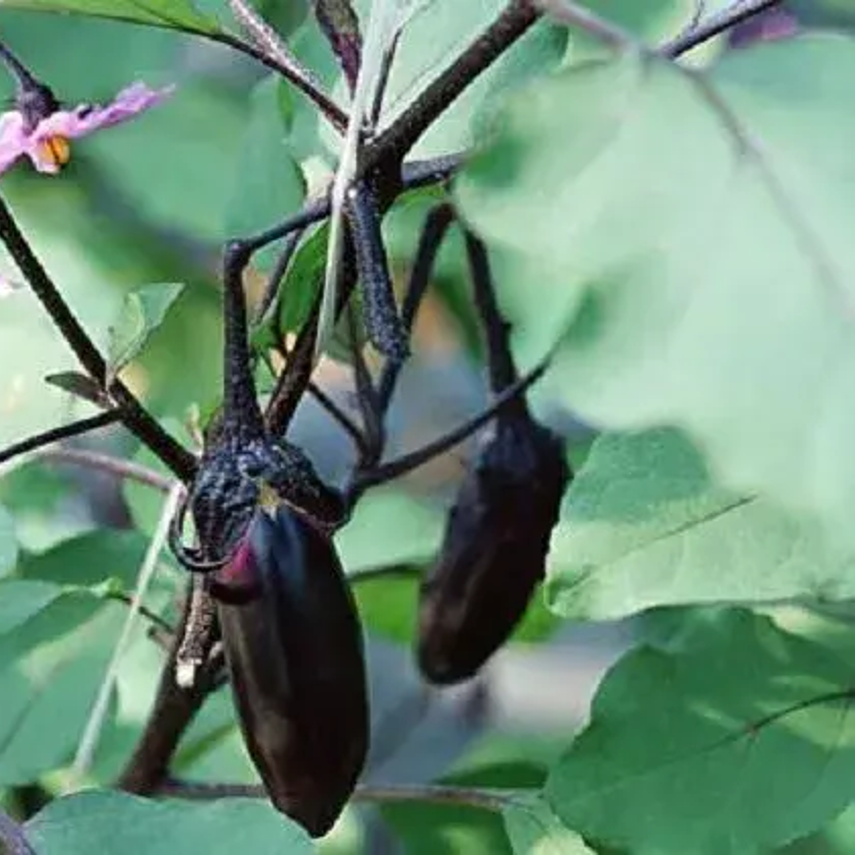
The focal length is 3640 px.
Operator: Is the long dark purple eggplant at pixel (x=296, y=666) in excess of 100cm from the lens? Answer in JSON.
Robot: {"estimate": false}
Operator: Is pixel (x=799, y=621) in excess of 50cm from the lens? Answer in JSON.
Robot: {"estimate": true}
Operator: Is pixel (x=803, y=485) in excess of 40cm from the lens? Answer in JSON.
Robot: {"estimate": true}
Operator: Is pixel (x=735, y=387) in excess of 140cm from the lens? Answer in JSON.
Robot: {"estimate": false}
Operator: Is pixel (x=607, y=214) in excess of 100cm from the lens? Answer in JSON.
Robot: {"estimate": false}
Operator: How far do you reckon pixel (x=799, y=621) is from the long dark purple eggplant at pixel (x=296, y=666)? [centimeters] Answer in JSON.
Robot: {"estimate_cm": 18.7}
